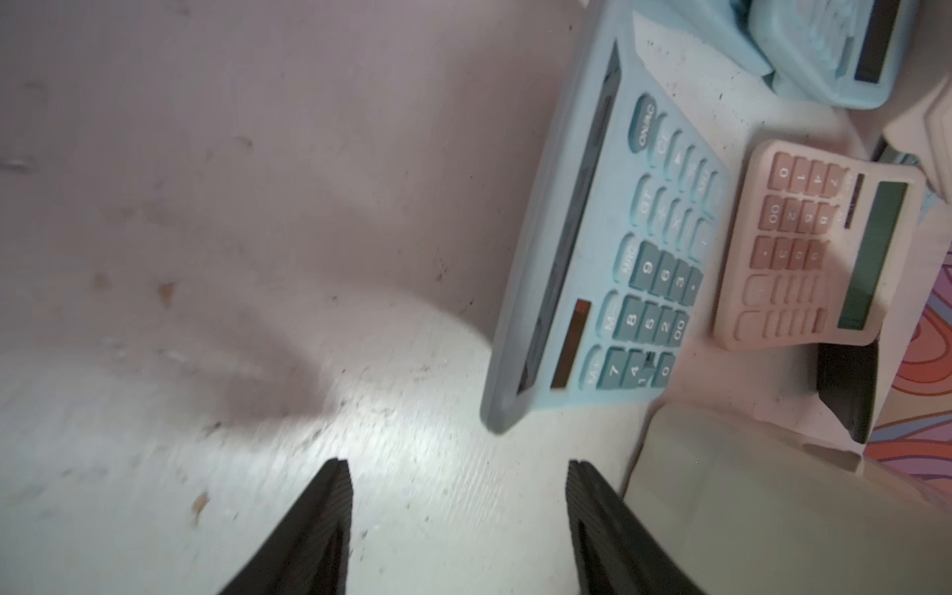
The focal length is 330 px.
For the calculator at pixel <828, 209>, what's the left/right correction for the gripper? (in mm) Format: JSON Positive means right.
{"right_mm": 218}
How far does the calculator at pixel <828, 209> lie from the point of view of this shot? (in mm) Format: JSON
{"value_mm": 206}
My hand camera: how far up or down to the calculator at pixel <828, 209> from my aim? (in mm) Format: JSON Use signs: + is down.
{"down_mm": -38}
